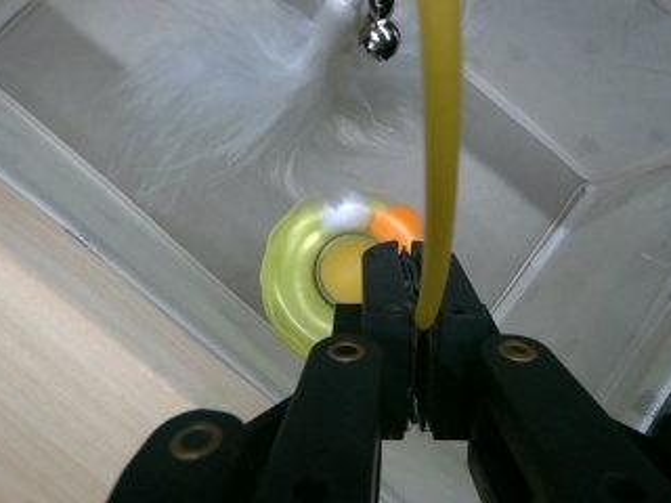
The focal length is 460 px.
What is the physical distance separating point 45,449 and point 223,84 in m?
0.314

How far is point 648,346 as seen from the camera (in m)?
0.196

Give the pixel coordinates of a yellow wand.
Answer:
(439,158)

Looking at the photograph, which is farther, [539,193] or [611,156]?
[539,193]

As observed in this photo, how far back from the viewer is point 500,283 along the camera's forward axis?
37.1 centimetres

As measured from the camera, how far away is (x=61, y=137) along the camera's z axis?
374 millimetres

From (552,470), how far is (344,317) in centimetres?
5.4

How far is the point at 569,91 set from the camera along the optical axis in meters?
0.323

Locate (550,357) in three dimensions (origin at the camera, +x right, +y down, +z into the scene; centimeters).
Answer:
(3.4, 1.7, 7.0)

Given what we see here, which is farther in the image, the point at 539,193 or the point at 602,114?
the point at 539,193

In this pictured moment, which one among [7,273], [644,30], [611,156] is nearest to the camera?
[644,30]

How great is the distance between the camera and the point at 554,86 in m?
0.331

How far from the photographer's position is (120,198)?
36.9 centimetres

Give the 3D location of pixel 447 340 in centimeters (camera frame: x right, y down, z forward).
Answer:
(2.0, 1.6, 8.0)

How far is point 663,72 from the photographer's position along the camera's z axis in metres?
0.256

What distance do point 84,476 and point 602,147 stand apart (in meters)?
0.466

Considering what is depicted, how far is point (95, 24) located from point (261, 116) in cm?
15.5

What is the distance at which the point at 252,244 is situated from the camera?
369 millimetres
